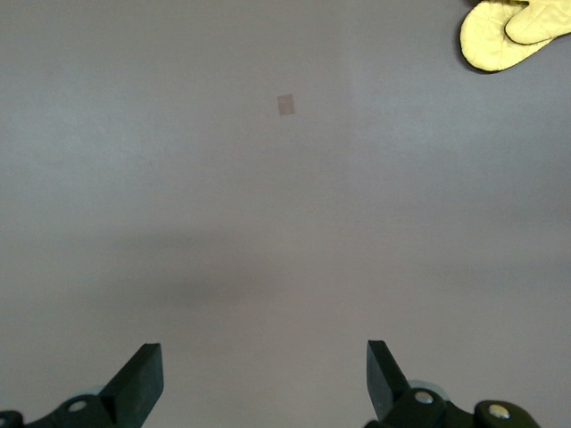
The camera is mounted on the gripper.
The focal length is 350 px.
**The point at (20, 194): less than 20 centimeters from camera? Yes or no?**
No.

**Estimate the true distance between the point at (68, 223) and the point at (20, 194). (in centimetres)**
9.0

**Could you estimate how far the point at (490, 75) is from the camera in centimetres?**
51.0

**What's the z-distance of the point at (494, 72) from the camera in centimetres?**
50.9

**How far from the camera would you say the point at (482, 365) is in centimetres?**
57.0

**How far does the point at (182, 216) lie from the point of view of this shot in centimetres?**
55.8

